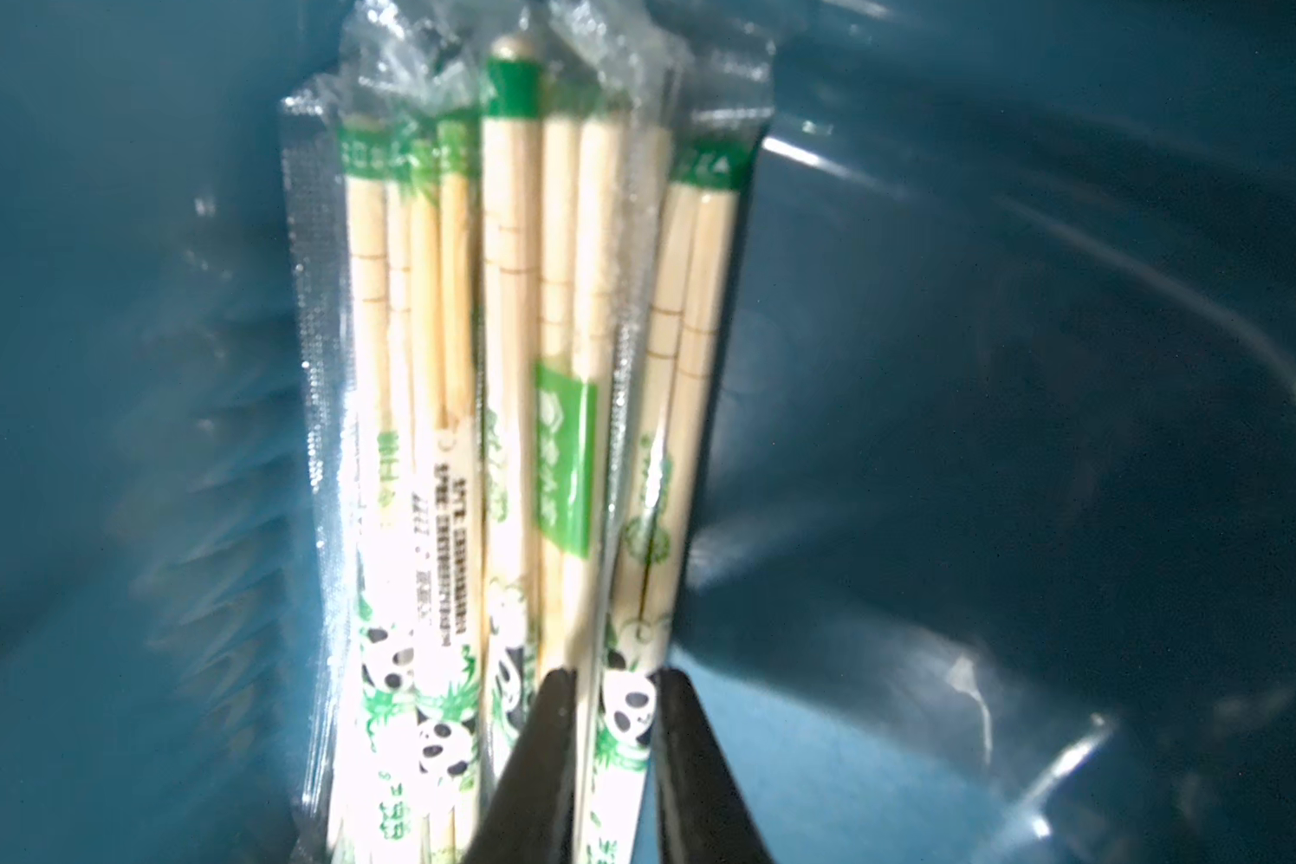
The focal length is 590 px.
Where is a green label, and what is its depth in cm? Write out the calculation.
Location: (563, 393)
Edges: (560, 547), (567, 375)
Apparent size = √((567 − 560)² + (547 − 375)²) = 172 px
Real size ≈ 2.5 cm
Distance from the camera = focal length × real size / apparent size = 590 × 2.5 / 172 = 8.6 cm
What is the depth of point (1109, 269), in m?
0.062
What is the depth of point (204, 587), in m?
0.112
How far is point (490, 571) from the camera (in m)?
0.094
